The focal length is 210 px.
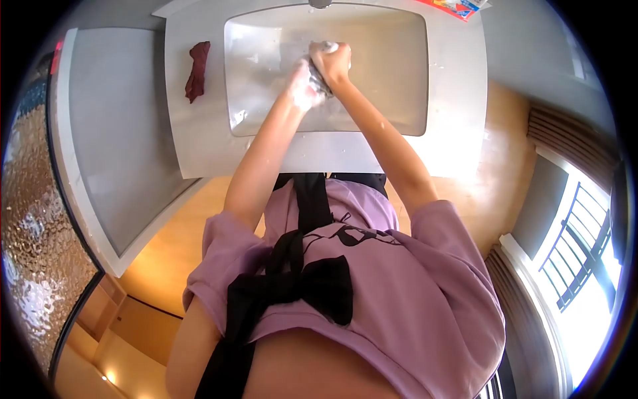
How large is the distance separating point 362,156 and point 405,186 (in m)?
0.182

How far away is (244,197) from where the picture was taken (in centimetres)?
29.0

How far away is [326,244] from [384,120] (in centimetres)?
21.0

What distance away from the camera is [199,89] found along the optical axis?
336 millimetres

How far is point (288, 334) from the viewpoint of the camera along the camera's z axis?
0.163m

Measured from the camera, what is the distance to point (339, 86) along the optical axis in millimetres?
284

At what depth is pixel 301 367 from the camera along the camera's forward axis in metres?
0.140

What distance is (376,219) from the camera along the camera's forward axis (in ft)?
1.300

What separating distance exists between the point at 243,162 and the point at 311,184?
0.176 meters

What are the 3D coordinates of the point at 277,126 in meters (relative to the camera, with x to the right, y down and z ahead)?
(-0.054, -0.127, 0.283)

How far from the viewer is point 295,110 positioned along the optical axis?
0.283 metres

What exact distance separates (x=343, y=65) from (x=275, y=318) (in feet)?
1.212

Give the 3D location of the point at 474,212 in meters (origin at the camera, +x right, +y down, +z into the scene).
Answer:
(1.399, -0.001, 1.373)

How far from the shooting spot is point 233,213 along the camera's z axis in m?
0.288

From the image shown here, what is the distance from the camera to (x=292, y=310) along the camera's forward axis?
0.179 m

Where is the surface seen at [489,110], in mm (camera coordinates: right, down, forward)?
(1339, -771, 957)

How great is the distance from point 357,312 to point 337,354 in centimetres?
4.6

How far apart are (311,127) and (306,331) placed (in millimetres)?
409
